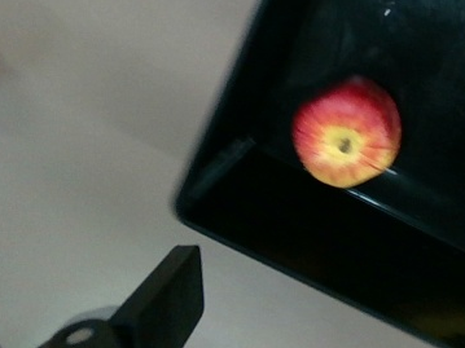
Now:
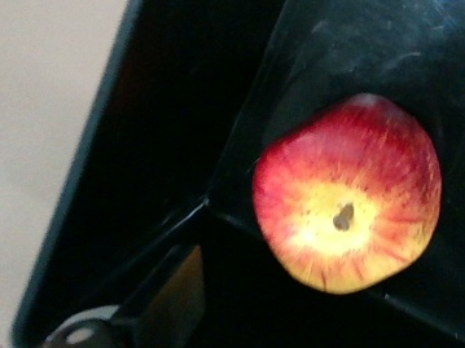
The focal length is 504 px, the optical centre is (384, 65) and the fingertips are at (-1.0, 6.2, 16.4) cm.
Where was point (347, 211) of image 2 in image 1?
[347, 142]
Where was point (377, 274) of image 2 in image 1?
[363, 177]
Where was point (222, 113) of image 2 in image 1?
[267, 86]
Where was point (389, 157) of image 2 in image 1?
[370, 112]
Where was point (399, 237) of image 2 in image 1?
[376, 156]
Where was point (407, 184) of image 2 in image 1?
[380, 128]
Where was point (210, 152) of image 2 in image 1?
[258, 109]
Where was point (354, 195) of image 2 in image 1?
[351, 133]
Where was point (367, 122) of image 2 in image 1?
[359, 93]
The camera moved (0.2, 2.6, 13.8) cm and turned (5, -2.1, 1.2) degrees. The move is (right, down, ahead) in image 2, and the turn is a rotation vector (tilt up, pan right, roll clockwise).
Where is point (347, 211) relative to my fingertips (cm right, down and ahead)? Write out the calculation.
Match in image 1: (347, 142)
Lens distortion: small
Without the rotation = (347, 142) rotated by (-5, 2.1, -1.2) degrees = (367, 188)
Shift in y = 188 - 211 = -23 px
Pixels from centre = 188 - 65 = 123 px
Depth = (focal length · move down - pixels from centre · move ahead) / shift = (504 · 2.6 - 123 · 13.8) / (-23) = (1310.4 - 1697.4) / (-23) = -387 / (-23) = 16.8 cm
Right of the camera = (x - centre x) · depth / focal length = (347 - 384) · 16.8 / 504 = -1.2 cm
Down from the camera = (y - centre y) · depth / focal length = (211 - 65) · 16.8 / 504 = 4.9 cm
Offset = (right, down, depth) - fingertips = (-1.2, 4.9, 16.8) - (-1.0, 6.2, 16.4) = (-0.2, -1.3, 0.4) cm
Would closing now pinch that exact spot? maybe
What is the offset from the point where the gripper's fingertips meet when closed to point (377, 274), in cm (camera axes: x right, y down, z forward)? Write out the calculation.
Match in image 1: (363, 177)
Lens distortion: small
Without the rotation = (363, 177) rotated by (-5, 2.1, -1.2) degrees = (384, 224)
Shift in y = 224 - 274 = -50 px
Pixels from centre = 224 - 65 = 159 px
Depth = (focal length · move down - pixels from centre · move ahead) / shift = (504 · 2.6 - 159 · 13.8) / (-50) = (1310.4 - 2194.2) / (-50) = -883.8 / (-50) = 17.7 cm
Right of the camera = (x - centre x) · depth / focal length = (377 - 384) · 17.7 / 504 = -0.2 cm
Down from the camera = (y - centre y) · depth / focal length = (274 - 65) · 17.7 / 504 = 7.3 cm
Offset = (right, down, depth) - fingertips = (-0.2, 7.3, 17.7) - (-1.0, 6.2, 16.4) = (0.8, 1.1, 1.3) cm
Would closing now pinch that exact spot? maybe
